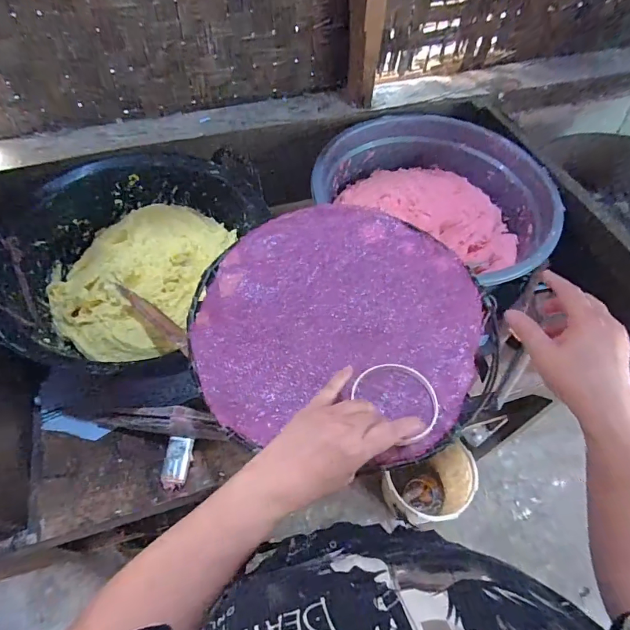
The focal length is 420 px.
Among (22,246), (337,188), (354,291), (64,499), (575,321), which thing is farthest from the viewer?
(337,188)

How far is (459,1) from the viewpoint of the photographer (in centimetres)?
92.3

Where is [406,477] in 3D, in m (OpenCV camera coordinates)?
(0.291, 0.518, 1.321)

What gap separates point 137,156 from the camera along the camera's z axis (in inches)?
29.18

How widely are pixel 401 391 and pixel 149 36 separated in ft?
2.61

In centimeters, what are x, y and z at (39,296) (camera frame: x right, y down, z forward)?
(-44.2, -3.0, 66.6)

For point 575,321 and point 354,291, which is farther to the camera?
point 354,291

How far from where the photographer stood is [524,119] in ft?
3.51

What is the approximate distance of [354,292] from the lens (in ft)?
1.72

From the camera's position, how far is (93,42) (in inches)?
29.85

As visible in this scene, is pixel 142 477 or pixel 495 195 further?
pixel 495 195

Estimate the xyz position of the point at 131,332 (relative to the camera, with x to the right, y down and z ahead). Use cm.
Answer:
(-27.5, 2.7, 62.4)

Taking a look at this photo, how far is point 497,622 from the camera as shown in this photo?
0.25 meters

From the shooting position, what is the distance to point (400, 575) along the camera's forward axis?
11.47 inches

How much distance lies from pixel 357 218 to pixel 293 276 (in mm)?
131

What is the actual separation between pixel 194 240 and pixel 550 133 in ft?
3.43

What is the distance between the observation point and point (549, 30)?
3.448 ft

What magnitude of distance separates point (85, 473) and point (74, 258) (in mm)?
368

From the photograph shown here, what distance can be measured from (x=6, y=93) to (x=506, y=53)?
1.15 metres

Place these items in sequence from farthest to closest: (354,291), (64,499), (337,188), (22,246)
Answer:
(337,188)
(22,246)
(64,499)
(354,291)

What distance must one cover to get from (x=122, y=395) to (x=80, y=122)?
593 mm

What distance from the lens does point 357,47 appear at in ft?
2.83

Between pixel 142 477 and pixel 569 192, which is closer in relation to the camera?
pixel 142 477
